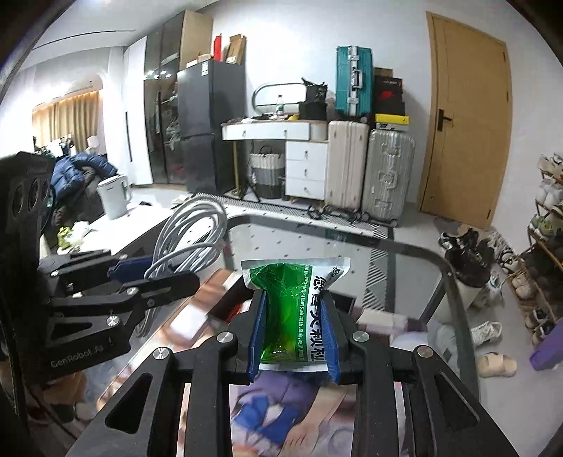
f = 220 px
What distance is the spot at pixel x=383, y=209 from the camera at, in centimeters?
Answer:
The estimated depth of the spot at pixel x=383, y=209 from the camera is 155.9 centimeters.
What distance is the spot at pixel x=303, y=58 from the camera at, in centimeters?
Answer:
The estimated depth of the spot at pixel x=303, y=58 from the camera is 150.7 centimeters.
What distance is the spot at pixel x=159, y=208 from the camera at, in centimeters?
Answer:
The estimated depth of the spot at pixel x=159, y=208 from the camera is 98.9 centimeters.
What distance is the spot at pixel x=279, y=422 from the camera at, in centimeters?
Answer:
The estimated depth of the spot at pixel x=279, y=422 from the camera is 19.9 centimeters.
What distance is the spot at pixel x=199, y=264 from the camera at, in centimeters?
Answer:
The estimated depth of the spot at pixel x=199, y=264 from the camera is 13.6 centimeters.
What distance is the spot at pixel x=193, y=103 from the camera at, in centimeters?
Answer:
The estimated depth of the spot at pixel x=193, y=103 from the camera is 162.8 centimeters.
